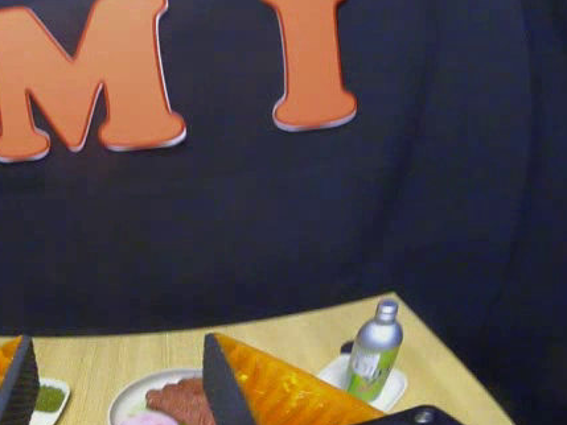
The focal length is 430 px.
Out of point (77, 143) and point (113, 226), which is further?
point (113, 226)

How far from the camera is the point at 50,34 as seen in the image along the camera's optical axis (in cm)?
58.9

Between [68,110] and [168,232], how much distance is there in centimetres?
31.4

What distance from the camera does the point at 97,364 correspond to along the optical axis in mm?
664

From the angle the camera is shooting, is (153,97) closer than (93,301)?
Yes

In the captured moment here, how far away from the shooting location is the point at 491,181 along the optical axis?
2.940 feet

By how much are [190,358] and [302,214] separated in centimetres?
35.3

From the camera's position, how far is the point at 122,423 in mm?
512

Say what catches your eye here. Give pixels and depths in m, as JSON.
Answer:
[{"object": "silver-green bottle", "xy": [376, 350], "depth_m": 0.510}, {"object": "white round plate", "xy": [128, 409], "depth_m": 0.539}]

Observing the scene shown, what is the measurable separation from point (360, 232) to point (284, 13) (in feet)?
1.581

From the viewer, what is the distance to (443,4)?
0.719 meters

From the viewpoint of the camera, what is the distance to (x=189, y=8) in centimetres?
62.4

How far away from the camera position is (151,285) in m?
0.814

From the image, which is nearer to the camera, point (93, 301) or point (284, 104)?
point (284, 104)

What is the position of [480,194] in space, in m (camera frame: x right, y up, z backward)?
(0.451, 0.029, -0.901)

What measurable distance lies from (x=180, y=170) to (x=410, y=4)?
1.837 feet

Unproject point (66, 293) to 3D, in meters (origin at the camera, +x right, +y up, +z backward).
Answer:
(-0.425, -0.202, -0.791)

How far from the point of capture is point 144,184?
0.728 m
